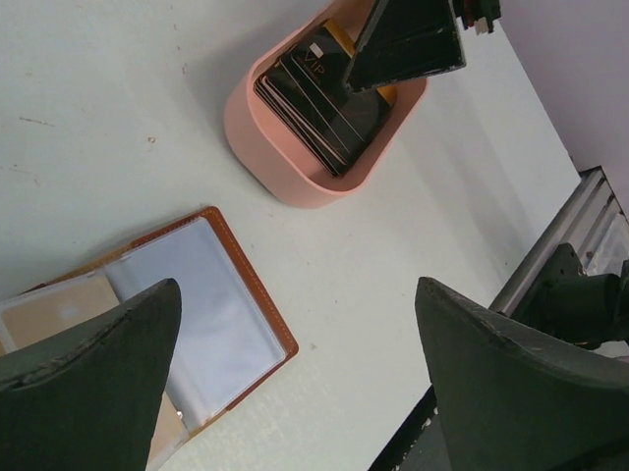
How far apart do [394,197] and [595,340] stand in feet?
0.78

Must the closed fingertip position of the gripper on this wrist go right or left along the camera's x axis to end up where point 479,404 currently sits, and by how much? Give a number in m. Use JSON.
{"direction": "right", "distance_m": 0.044}

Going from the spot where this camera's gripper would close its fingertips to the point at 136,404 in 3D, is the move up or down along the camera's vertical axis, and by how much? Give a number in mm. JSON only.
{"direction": "down", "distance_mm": 25}

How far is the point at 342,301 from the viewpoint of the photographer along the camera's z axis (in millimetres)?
296

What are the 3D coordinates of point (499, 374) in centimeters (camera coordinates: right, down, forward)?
(3.8, 2.8, 8.7)

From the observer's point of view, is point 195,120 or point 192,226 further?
point 195,120

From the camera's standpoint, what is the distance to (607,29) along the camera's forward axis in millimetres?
549

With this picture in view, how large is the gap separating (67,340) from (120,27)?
0.23 meters

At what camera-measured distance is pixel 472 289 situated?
0.38 metres

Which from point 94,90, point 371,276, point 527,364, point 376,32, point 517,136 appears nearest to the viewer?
point 527,364

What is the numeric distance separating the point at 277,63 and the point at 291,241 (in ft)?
0.41

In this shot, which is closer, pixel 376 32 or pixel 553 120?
pixel 376 32

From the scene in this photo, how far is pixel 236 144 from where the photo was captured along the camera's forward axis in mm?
259

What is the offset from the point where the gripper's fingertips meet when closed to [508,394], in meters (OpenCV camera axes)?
(0.044, 0.013, -0.066)

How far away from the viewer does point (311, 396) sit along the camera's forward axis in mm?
263

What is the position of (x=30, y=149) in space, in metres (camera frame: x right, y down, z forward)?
(-0.142, -0.043, 0.206)

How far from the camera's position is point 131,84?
0.803 ft

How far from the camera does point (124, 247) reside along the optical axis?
0.22m

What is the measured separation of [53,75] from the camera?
0.724ft

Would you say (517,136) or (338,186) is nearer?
(338,186)

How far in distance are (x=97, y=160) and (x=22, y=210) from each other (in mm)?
45

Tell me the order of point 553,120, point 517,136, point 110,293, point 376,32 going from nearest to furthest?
point 110,293 < point 376,32 < point 517,136 < point 553,120

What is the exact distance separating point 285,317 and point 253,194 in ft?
0.27

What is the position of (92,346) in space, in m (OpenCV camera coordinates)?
(-0.046, 0.023, 0.086)

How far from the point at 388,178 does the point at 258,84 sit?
0.13 meters

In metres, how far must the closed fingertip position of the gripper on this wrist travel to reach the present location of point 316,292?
0.14

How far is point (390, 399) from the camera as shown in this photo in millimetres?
299
